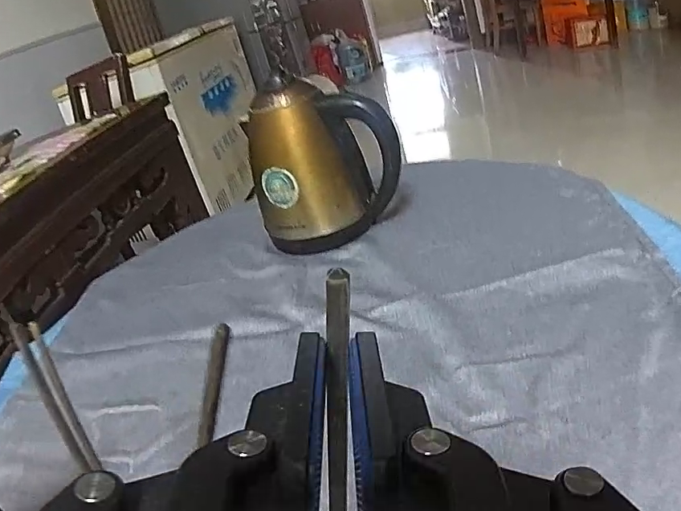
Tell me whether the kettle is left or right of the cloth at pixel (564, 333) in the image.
Left.
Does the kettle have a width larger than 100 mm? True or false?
True.
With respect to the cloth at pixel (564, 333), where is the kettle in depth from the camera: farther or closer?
Farther.
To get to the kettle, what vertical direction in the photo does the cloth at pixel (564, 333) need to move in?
Up.
